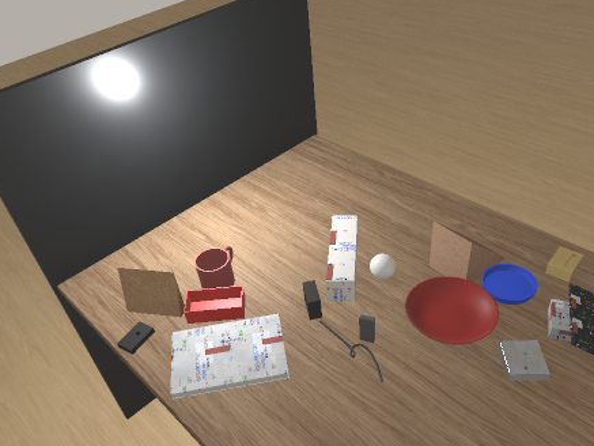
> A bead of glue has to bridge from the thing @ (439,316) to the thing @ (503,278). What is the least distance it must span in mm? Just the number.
24
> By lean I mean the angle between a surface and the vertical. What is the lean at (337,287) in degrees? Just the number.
2
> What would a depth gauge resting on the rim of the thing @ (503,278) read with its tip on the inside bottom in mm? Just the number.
15
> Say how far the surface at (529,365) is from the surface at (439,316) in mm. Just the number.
208
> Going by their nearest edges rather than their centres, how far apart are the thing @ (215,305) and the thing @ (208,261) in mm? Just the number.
17
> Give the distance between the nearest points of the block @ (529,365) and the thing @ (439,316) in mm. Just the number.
25
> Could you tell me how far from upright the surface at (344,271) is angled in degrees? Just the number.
90
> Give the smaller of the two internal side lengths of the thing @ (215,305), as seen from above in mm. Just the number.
63
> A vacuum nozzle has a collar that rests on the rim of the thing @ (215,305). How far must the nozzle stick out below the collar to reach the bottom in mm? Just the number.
38
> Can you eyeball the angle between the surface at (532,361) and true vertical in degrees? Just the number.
89
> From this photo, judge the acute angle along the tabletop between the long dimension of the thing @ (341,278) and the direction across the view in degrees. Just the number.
83
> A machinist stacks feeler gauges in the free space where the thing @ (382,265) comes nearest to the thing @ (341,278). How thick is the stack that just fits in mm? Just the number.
33
